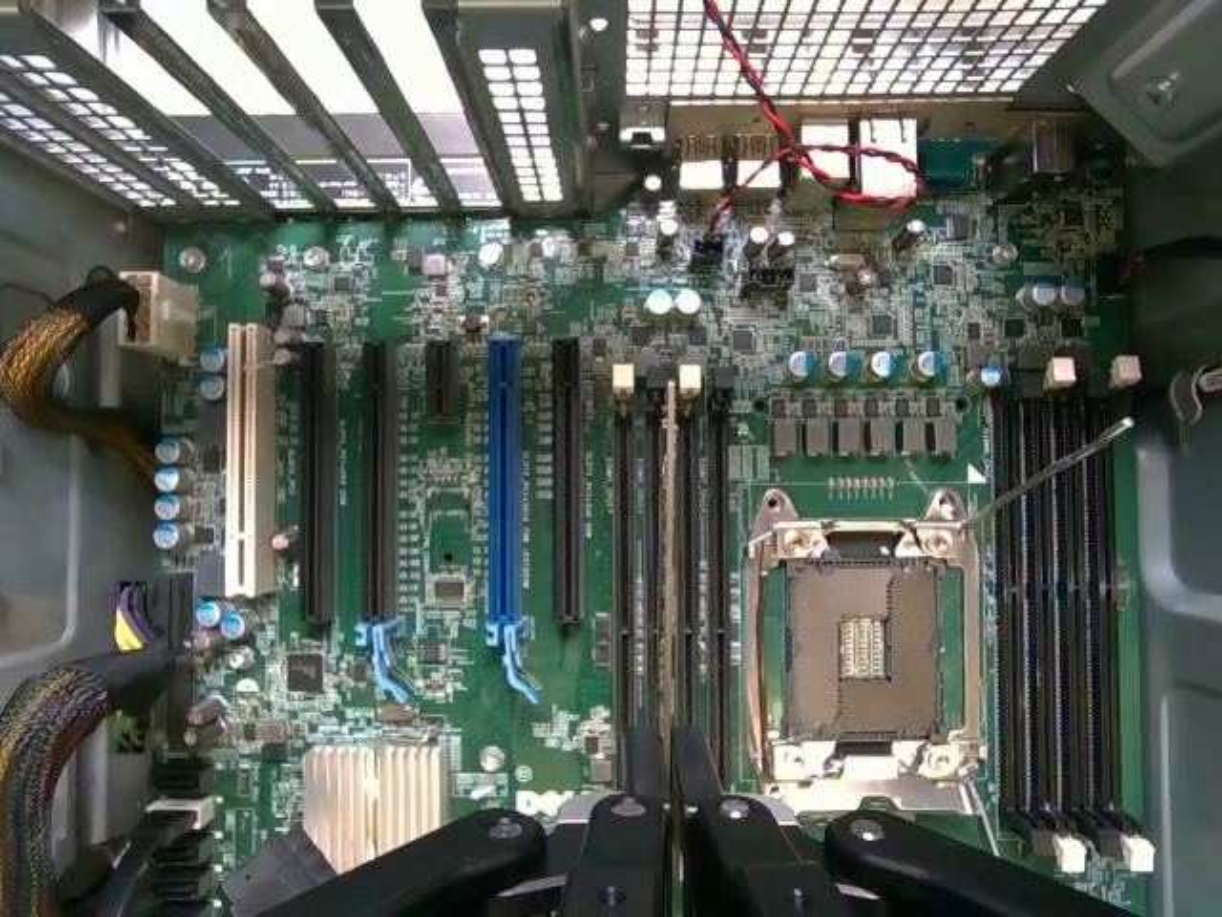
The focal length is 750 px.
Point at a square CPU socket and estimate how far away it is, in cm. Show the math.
Pixel: (841, 648)
Opposite edges: (863, 562), (863, 740)
Apparent size = 740 − 562 = 178 px
Actual size ≈ 5.8 cm
Depth = focal length × actual size ÷ apparent size = 750 × 5.8 ÷ 178 = 24.4 cm
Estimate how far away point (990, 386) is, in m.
0.242
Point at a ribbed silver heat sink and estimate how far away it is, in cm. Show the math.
Pixel: (373, 793)
Opposite edges: (302, 807), (449, 807)
Apparent size = 449 − 302 = 147 px
Actual size ≈ 4.7 cm
Depth = focal length × actual size ÷ apparent size = 750 × 4.7 ÷ 147 = 24.0 cm
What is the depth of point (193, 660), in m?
0.245
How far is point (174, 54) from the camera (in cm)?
15.9
